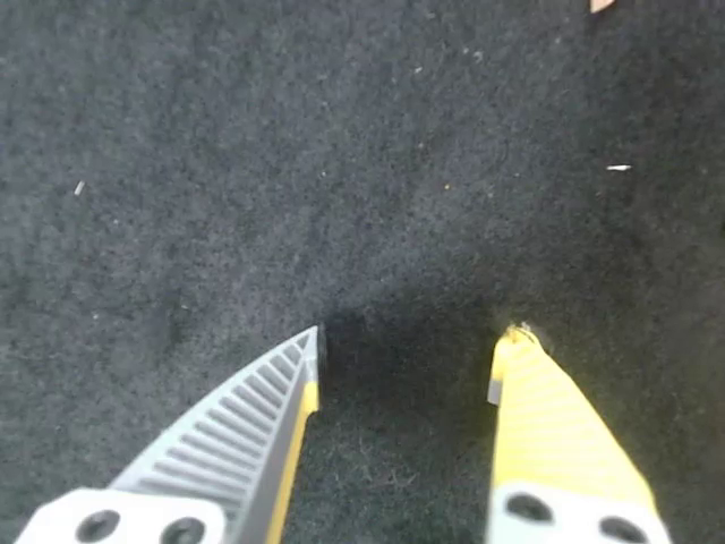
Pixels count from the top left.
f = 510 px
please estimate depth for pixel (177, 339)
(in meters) 0.129m
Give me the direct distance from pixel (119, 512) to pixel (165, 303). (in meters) 0.064m
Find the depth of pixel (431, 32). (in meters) 0.110m
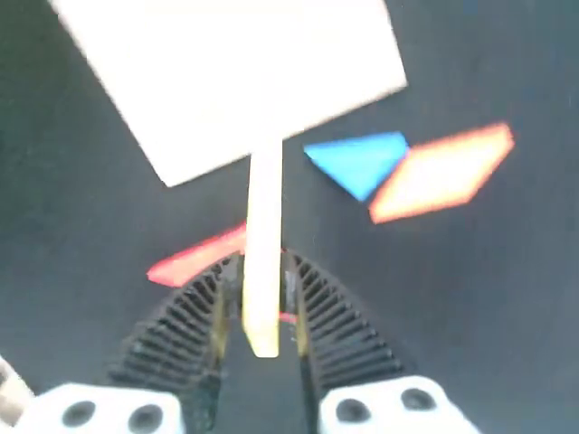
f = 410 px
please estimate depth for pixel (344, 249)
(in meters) 0.224m
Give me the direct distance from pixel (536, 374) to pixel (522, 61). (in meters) 0.203m
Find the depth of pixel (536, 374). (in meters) 0.273m
